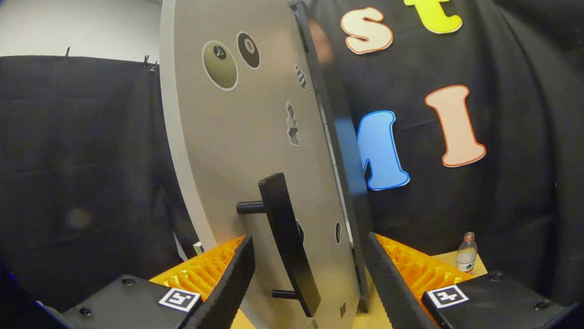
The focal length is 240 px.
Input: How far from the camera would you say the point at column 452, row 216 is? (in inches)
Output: Roughly 25.6 in.
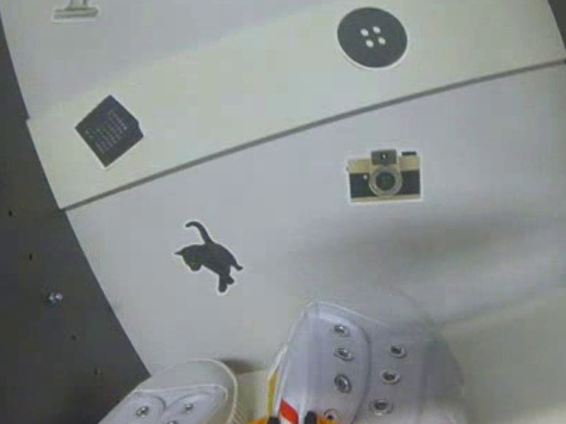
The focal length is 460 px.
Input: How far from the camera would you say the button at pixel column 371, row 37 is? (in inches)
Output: Roughly 9.3 in.
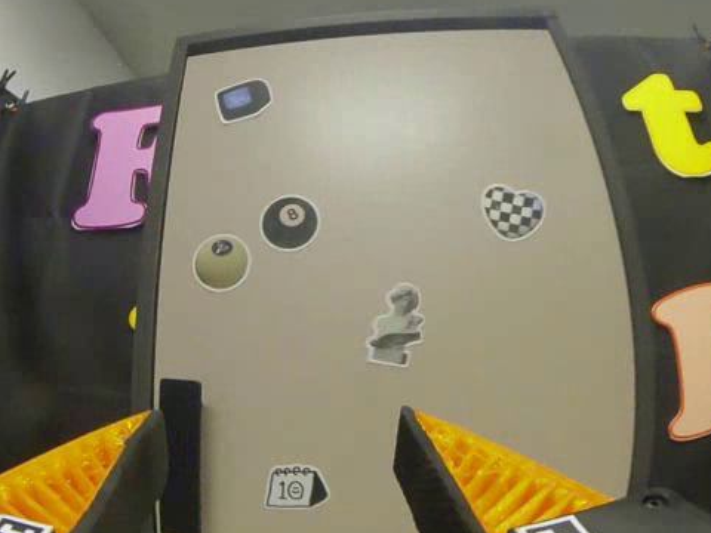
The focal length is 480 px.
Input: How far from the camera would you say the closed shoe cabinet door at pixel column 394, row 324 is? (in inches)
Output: Roughly 13.0 in.
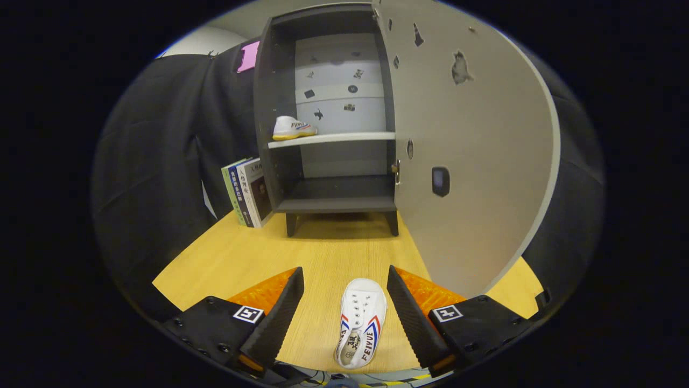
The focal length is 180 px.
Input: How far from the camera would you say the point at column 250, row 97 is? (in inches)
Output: Roughly 23.9 in.
